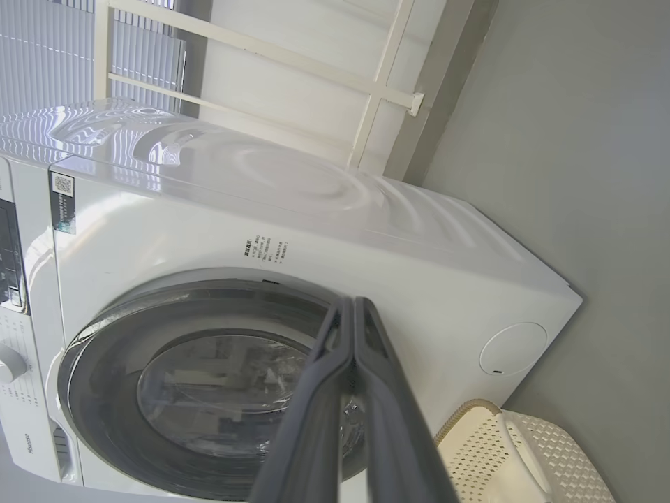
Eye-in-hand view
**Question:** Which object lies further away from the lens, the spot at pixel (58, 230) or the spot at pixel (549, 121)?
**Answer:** Comparing the spot at pixel (549, 121) and the spot at pixel (58, 230), the more distant object is the spot at pixel (549, 121).

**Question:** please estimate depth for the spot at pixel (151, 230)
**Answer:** The spot at pixel (151, 230) is at a depth of 369 mm.

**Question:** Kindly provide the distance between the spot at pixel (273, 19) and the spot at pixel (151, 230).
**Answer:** The distance from the spot at pixel (273, 19) to the spot at pixel (151, 230) is 865 mm.

